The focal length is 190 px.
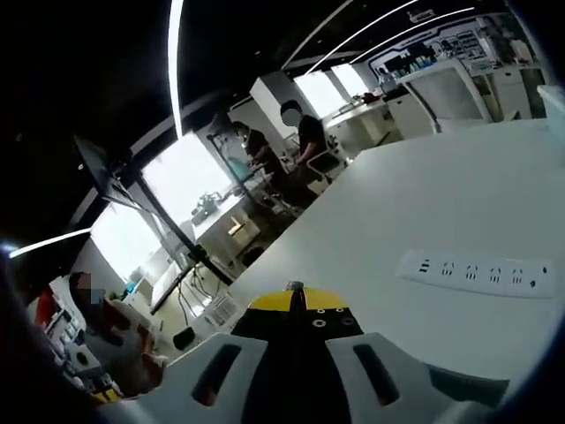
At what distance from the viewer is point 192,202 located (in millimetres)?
3835

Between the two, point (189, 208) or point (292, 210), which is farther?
point (189, 208)

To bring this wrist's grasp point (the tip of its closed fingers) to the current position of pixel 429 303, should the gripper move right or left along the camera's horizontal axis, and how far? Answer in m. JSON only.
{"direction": "right", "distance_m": 0.174}

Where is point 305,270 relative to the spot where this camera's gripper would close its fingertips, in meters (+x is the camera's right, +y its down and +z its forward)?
(0.017, 0.094, 0.284)

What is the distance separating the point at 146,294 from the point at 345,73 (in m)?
8.19

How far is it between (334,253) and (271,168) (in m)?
2.10

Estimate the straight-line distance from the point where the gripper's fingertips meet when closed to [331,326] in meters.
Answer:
0.06

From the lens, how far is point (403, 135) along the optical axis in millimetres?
2077

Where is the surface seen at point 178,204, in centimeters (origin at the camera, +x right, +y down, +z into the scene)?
(-261.6, -3.0, 368.8)

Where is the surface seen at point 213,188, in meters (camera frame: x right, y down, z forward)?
(-1.861, -0.400, 4.043)

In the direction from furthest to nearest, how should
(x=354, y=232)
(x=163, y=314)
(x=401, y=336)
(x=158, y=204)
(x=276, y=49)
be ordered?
(x=276, y=49) → (x=163, y=314) → (x=158, y=204) → (x=354, y=232) → (x=401, y=336)

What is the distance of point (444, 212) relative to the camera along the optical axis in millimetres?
278

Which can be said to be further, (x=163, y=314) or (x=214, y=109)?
(x=214, y=109)

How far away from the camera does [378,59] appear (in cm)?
432.6

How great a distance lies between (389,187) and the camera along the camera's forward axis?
18.73 inches

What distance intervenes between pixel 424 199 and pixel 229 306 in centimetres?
54.4

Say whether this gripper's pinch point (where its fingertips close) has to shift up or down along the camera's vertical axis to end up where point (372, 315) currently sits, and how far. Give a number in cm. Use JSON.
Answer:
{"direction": "down", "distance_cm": 10.8}

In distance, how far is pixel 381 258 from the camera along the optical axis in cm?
30.8

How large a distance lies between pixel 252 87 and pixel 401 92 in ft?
11.02

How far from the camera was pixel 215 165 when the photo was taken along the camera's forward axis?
161.38 inches

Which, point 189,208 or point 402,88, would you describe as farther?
point 189,208

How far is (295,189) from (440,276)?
2.00 metres

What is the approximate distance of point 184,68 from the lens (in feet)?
6.21

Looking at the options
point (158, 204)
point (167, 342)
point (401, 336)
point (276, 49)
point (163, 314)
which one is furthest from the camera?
point (276, 49)

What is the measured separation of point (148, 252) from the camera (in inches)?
124.16

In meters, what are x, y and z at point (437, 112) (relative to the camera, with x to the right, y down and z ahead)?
(0.767, -0.497, 0.680)

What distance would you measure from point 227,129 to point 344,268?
160.5 cm
